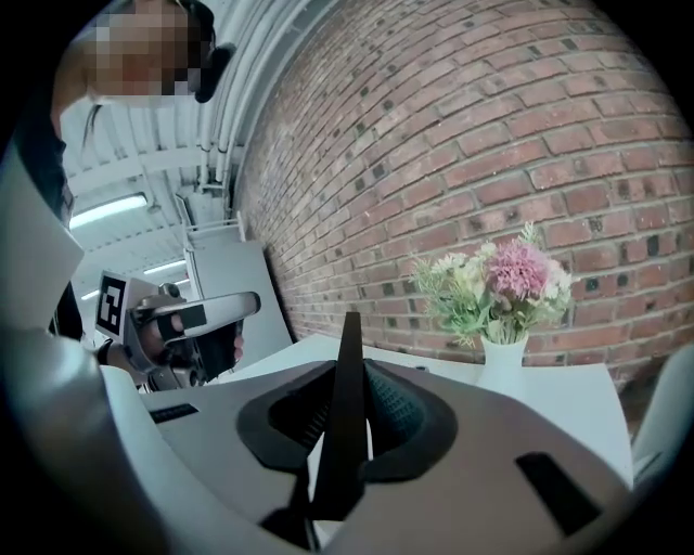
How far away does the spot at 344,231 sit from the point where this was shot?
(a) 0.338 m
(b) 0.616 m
b
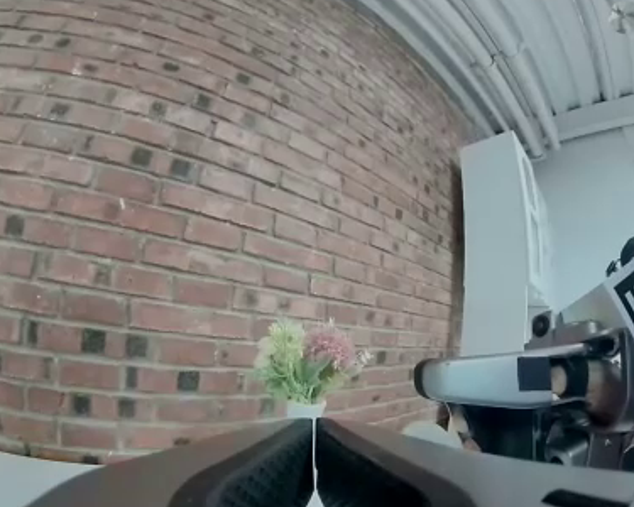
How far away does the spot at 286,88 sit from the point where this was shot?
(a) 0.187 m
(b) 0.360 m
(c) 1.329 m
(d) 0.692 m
d
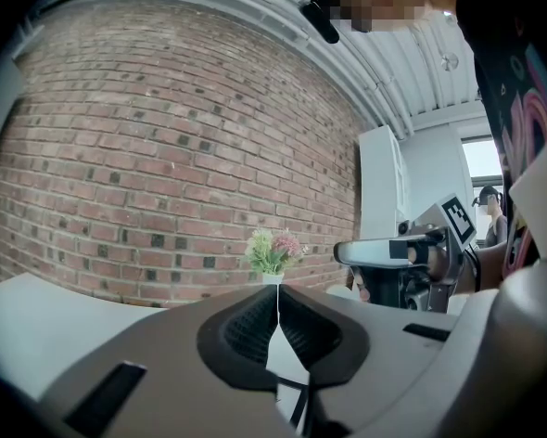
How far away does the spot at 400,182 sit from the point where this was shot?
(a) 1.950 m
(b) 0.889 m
b
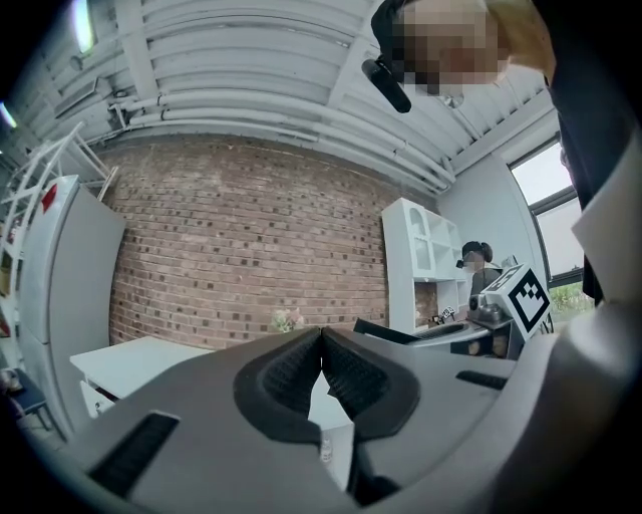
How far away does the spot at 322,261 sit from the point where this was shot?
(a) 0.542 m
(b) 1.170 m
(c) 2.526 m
b
